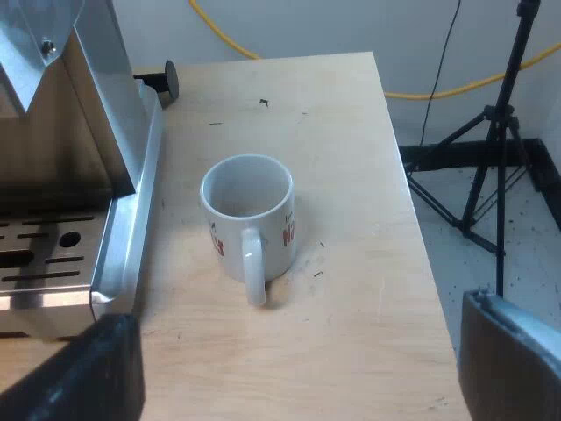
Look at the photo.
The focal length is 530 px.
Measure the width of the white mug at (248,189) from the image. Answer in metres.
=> Approximately 0.075 m
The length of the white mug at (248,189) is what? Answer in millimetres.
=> Approximately 138 mm
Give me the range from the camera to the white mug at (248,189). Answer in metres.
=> Approximately 0.522 m
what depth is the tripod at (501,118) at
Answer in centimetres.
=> Approximately 119.0 cm
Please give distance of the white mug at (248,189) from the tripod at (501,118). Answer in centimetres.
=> Approximately 86.3 cm
